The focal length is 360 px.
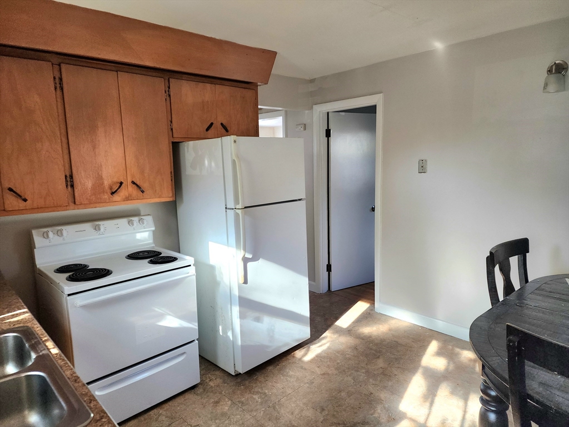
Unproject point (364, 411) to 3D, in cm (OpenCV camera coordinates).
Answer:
(48, 117, 214)

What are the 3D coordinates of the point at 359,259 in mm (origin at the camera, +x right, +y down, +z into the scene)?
(879, 539, 4238)

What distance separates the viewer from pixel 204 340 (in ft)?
8.87

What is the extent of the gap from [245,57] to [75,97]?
1195 millimetres

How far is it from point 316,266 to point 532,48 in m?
2.65

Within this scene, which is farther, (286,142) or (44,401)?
(286,142)

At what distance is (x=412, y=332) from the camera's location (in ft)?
10.1

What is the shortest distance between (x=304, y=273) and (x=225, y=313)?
0.68 metres

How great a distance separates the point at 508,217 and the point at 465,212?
0.29 metres

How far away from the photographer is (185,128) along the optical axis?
254cm

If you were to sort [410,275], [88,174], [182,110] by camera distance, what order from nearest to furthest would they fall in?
[88,174] < [182,110] < [410,275]

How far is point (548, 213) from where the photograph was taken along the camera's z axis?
2389mm

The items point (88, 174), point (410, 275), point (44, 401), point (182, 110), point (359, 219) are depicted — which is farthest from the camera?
point (359, 219)

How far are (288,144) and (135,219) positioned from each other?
121 centimetres

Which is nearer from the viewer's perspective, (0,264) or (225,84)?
(0,264)

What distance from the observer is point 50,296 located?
2006 millimetres

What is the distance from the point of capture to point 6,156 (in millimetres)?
1831

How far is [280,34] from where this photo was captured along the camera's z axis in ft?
7.69

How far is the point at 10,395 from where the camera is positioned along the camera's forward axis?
107 centimetres

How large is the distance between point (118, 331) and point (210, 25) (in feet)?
6.11

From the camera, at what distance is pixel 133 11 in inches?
76.7

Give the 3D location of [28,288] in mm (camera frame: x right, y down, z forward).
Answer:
(-1578, 463, 2217)

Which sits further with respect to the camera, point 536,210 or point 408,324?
point 408,324
